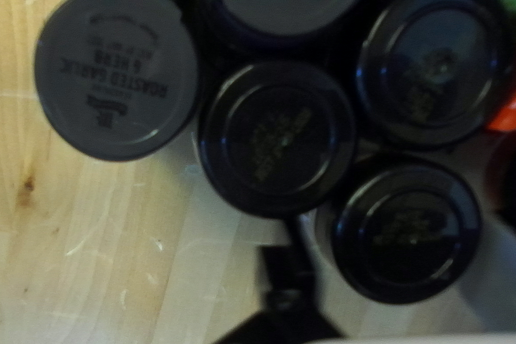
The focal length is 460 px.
Between saying the dark grey lid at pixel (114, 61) is on the photo's right and saying it is on the photo's left, which is accurate, the second or the first? The second.
Pushing the dark grey lid from its left side in the image, would it travel toward the middle or the edge of the photo? The middle.
